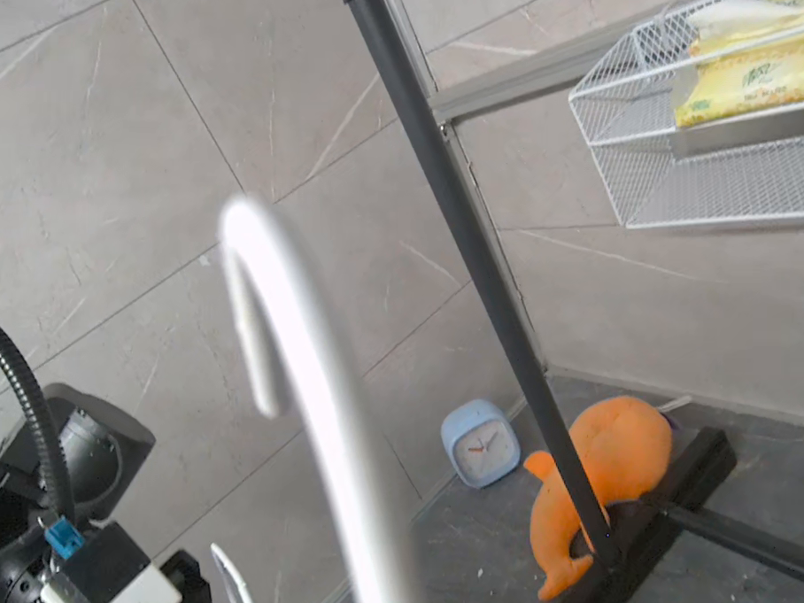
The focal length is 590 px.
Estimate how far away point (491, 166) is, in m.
0.82
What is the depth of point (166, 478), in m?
0.71
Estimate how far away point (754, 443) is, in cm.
65.4
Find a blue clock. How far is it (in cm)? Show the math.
Position in the image: (479, 439)
Endpoints: (462, 405), (498, 478)
Size in the image = √((498 − 462)² + (478 − 405)²) = 81 px
Actual size ≈ 10.5 cm
Depth = focal length × actual size / size in the image = 590 × 10.5 / 81 = 76.5 cm
